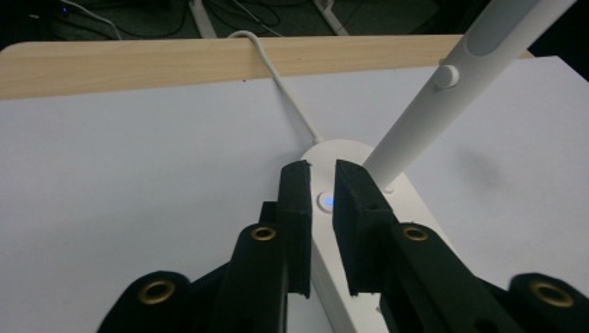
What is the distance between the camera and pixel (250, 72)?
around 34.1cm

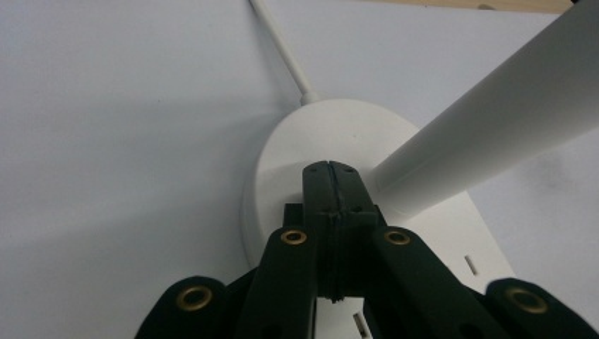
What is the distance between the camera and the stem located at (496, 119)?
around 6.7cm

